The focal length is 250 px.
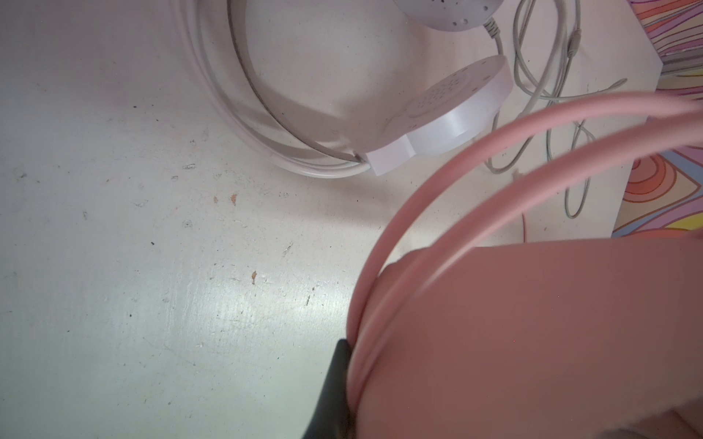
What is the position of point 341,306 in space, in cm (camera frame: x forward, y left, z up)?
(25.7, 1.2, -8.9)

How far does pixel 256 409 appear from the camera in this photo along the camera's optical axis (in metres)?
0.23

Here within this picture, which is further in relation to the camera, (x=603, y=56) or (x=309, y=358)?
(x=603, y=56)

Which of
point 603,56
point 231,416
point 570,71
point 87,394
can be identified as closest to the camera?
point 87,394

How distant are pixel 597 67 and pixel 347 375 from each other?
59.6cm

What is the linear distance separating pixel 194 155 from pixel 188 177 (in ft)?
0.05

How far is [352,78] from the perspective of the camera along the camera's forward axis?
0.710 feet

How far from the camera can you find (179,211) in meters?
0.17

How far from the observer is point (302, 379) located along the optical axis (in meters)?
0.25

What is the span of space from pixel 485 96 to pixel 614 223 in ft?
2.24

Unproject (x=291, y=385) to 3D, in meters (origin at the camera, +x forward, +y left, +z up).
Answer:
(0.246, 0.062, -0.160)

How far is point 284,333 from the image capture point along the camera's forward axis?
0.760ft

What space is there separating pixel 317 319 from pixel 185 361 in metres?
0.11

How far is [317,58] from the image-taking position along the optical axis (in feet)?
0.66

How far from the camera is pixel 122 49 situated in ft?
0.48

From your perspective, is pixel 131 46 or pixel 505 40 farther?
pixel 505 40

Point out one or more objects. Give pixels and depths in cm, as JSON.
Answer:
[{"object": "white headset", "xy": [449, 110], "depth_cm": 16.3}]

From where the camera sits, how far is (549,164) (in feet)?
0.16
